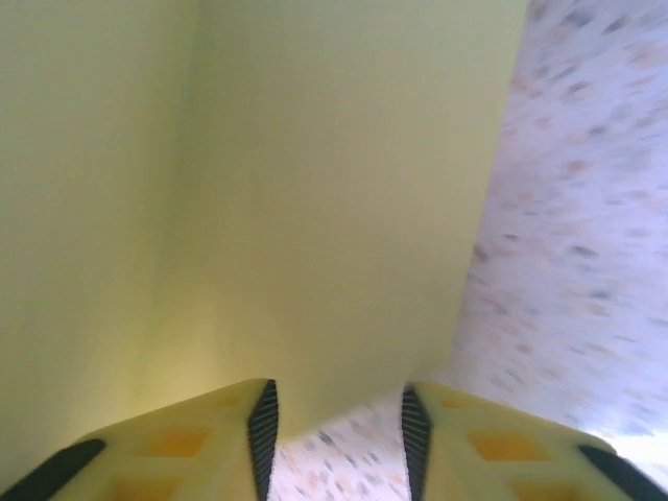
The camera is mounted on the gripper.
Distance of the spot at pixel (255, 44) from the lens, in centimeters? Seen from the camera, the spot at pixel (255, 44) lies at a depth of 11.3 cm.
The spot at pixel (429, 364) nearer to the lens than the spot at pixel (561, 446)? nope
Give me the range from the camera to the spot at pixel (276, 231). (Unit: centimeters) The camera is separated from the spot at pixel (276, 231) by 11.6 cm.
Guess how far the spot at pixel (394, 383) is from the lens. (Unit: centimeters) The spot at pixel (394, 383) sits 11.0 cm from the camera.
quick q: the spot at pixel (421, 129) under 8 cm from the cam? nope
